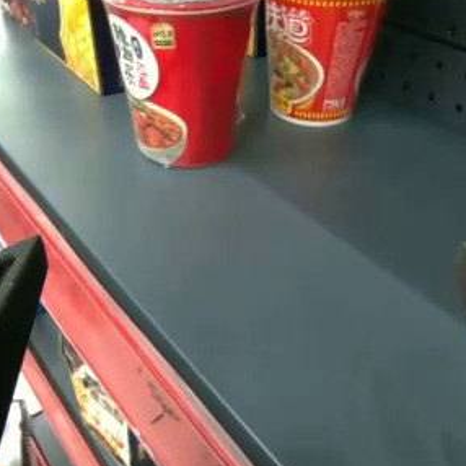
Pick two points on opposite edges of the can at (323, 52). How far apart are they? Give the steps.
Physical size: about 8.0 cm
Edge pixels: (268, 52), (372, 52)
Size in pixels = 372 - 268 = 104 px
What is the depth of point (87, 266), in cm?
32.4
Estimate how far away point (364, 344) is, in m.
0.268
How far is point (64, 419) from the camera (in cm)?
70.2
